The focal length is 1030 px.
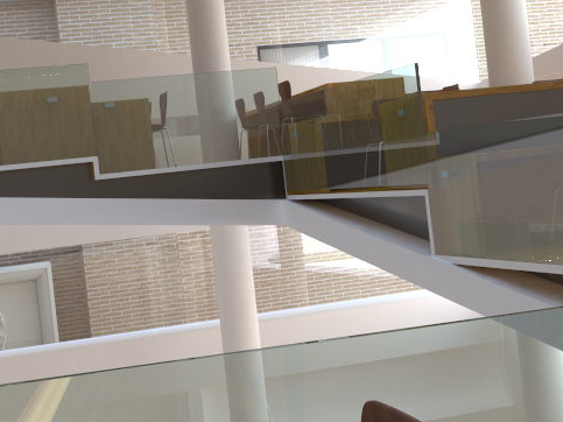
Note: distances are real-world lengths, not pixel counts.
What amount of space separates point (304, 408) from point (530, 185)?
3.35 m

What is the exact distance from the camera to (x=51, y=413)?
2.30 meters

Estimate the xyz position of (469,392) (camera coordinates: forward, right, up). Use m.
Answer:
(2.49, 0.45, -0.43)

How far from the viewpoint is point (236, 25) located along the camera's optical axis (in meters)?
13.6

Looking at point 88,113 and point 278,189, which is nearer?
point 88,113

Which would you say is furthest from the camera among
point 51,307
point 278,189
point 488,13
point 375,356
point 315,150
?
point 51,307

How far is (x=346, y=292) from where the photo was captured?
554 inches

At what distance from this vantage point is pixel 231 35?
1361 cm

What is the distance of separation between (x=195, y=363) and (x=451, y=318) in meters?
12.2

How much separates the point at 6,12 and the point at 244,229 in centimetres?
425

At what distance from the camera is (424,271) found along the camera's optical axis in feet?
21.7

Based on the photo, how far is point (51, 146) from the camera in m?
8.39

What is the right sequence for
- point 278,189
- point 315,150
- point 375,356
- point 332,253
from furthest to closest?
point 332,253
point 278,189
point 315,150
point 375,356

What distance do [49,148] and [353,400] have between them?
6374 mm

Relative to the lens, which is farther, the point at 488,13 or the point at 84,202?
the point at 488,13

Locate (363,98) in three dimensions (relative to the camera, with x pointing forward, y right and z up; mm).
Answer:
(7266, 575, 794)

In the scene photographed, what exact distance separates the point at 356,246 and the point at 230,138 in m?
1.79

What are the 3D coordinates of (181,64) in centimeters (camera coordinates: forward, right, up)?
(1319, -129, 188)

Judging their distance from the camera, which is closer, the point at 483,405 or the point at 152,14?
the point at 483,405

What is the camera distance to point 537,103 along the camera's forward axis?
6739 mm

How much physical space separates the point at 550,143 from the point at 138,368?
3440 millimetres

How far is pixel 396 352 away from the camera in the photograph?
2455 millimetres

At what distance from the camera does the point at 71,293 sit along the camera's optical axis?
13085 mm
